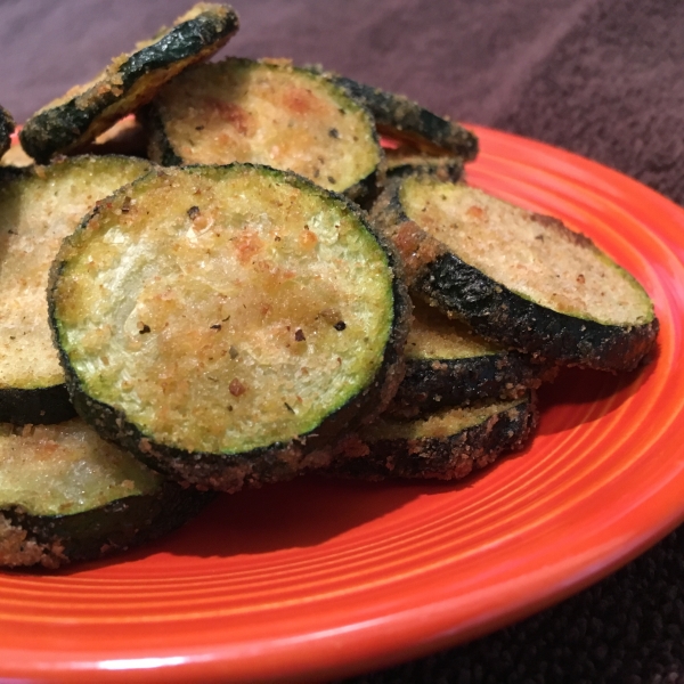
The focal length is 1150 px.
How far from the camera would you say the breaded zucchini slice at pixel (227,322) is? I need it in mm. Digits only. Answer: 173
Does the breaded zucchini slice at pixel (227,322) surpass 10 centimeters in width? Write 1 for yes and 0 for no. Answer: 0
